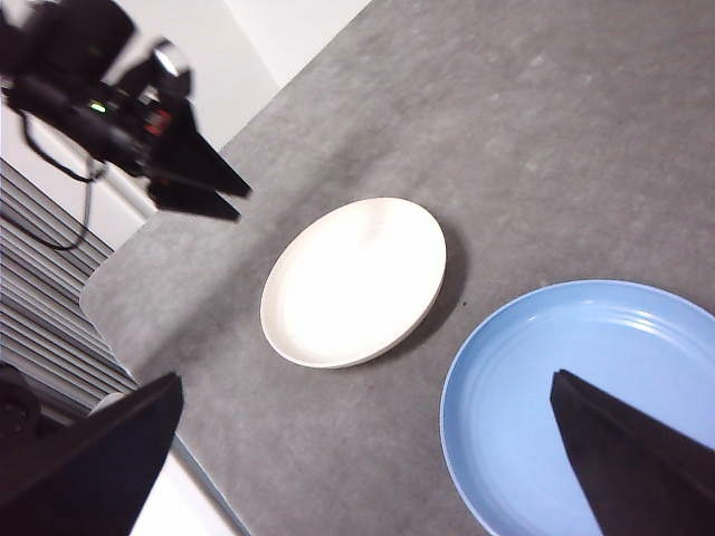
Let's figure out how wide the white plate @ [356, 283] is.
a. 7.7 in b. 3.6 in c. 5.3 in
a. 7.7 in
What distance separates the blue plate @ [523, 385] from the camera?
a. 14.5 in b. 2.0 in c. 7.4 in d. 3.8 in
a. 14.5 in
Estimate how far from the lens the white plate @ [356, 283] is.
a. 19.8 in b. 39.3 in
a. 19.8 in
